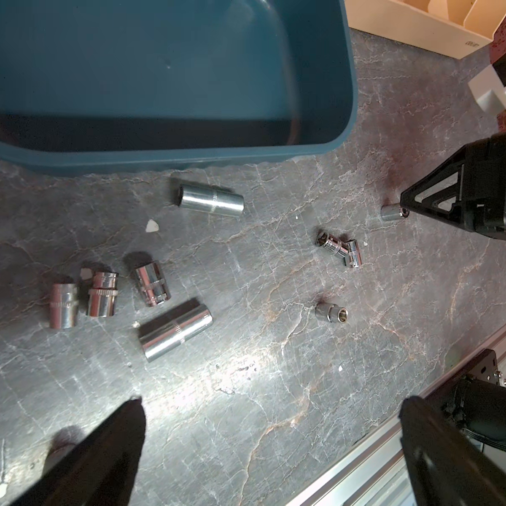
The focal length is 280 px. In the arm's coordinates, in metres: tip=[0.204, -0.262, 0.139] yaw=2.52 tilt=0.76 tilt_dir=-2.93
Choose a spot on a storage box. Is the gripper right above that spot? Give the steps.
Storage box: at (411, 22)
Going straight down, the gripper lands at: (181, 341)
Offset right in the picture: about 0.242 m
Offset up in the picture: about 0.303 m
Picture right, in the arm's axes = (cos(yaw), sin(yaw)) = (cos(2.52), sin(2.52)) = (-0.813, 0.582)
Picture up, in the arm's axes = (-sin(yaw), cos(yaw)) = (-0.582, -0.813)
Move = offset right * picture right + offset up * picture up = 0.242 * (-0.813, 0.582) + 0.303 * (-0.582, -0.813) = (-0.373, -0.105) m
New position = tip + move = (0.204, -0.262) + (-0.373, -0.105) = (-0.169, -0.367) m
Distance to move = sqrt((-0.373)^2 + (-0.105)^2) = 0.387 m
Lined up (within 0.02 m)? 0.387 >= 0.02, so no
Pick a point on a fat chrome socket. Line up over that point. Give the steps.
Fat chrome socket: at (105, 280)
Going straight down, the gripper lands at: (181, 341)
Offset right in the picture: about -0.046 m
Offset up in the picture: about 0.040 m
Picture right, in the arm's axes = (cos(yaw), sin(yaw)) = (cos(2.52), sin(2.52)) = (-0.813, 0.582)
Picture up, in the arm's axes = (-sin(yaw), cos(yaw)) = (-0.582, -0.813)
Move = offset right * picture right + offset up * picture up = -0.046 * (-0.813, 0.582) + 0.040 * (-0.582, -0.813) = (0.014, -0.059) m
New position = tip + move = (0.204, -0.262) + (0.014, -0.059) = (0.218, -0.321) m
Distance to move = sqrt(0.014^2 + (-0.059)^2) = 0.061 m
Already lined up (within 0.02 m)? 0.061 >= 0.02, so no
